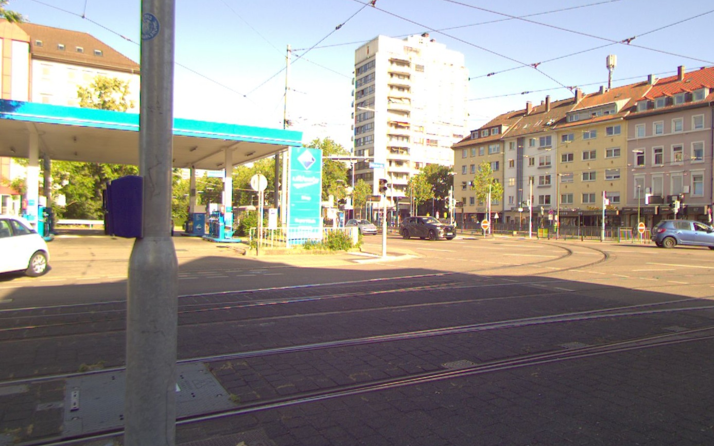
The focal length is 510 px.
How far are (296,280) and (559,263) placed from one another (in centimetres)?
848

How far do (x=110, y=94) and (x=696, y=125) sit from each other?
6210cm

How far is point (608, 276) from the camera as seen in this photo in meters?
11.7

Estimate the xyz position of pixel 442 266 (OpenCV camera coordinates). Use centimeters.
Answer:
(232, 114, 1367)

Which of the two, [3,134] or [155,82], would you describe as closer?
[155,82]

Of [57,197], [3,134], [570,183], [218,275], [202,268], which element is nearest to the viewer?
[218,275]

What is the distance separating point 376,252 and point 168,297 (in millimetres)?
11606

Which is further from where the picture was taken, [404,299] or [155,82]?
[404,299]

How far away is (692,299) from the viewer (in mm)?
8512

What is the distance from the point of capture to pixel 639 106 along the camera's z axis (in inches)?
2398

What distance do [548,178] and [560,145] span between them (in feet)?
15.5

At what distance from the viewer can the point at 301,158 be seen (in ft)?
65.2

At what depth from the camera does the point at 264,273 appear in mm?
12208

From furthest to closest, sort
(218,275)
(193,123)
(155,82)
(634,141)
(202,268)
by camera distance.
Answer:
(634,141)
(193,123)
(202,268)
(218,275)
(155,82)

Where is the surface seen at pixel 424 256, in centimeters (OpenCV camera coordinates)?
(236, 114, 1766)

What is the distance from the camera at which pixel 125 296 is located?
829cm

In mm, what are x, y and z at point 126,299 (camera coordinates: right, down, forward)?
(-3557, 1131, 7976)

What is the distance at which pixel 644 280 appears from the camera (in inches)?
435

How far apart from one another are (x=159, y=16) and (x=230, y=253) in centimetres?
1587

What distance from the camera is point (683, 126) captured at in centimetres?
5585

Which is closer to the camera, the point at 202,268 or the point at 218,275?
the point at 218,275

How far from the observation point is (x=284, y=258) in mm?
16273

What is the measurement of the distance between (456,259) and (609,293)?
733 cm
